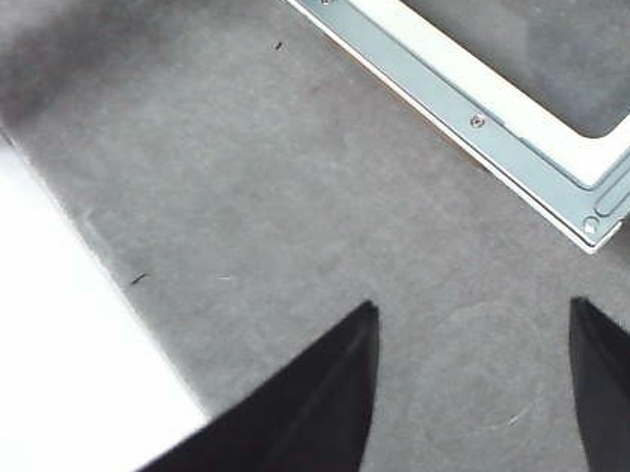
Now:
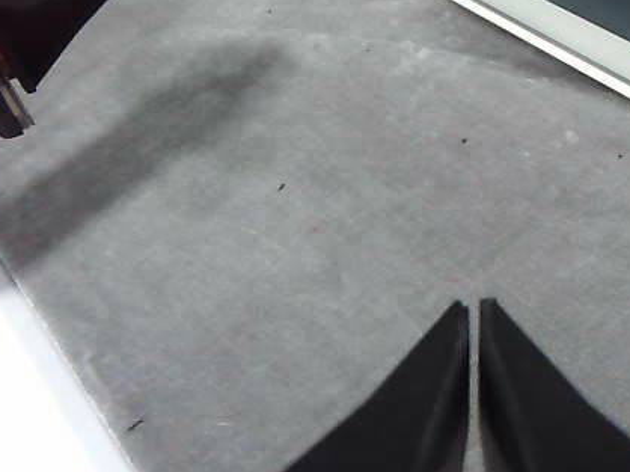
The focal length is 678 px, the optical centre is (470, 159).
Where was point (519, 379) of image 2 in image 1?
on the gripper
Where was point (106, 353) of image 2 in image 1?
[106, 210]
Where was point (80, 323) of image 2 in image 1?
[78, 181]
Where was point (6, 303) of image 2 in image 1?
[3, 160]
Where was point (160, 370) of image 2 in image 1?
[162, 226]
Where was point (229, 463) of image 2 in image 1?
[234, 315]
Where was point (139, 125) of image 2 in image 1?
out of view
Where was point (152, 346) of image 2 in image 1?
[153, 203]
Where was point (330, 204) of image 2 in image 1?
[330, 63]
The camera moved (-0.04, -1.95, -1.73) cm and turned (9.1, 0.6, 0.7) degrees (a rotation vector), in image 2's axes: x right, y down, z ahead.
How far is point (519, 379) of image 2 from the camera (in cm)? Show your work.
Same point in image 1: it moves with the camera, so can't triangulate
Depth ≈ 9.1 cm
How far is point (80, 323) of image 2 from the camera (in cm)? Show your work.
Same point in image 1: (78, 181)
Lens distortion: small
Corrected for the turn = (78, 181) rotated by (-9.1, -0.6, -0.7) degrees = (62, 296)
Disparity in y = 296 - 323 = -27 px
Pixels from centre = 296 - 159 = 137 px
Depth = (focal length × move down - pixels from centre × move ahead) / disparity = (678 × (-1.95) - 137 × (-1.73)) / (-27) = (-1322.1 - (-237.01)) / (-27) = -1085.09 / (-27) = 40.2 cm
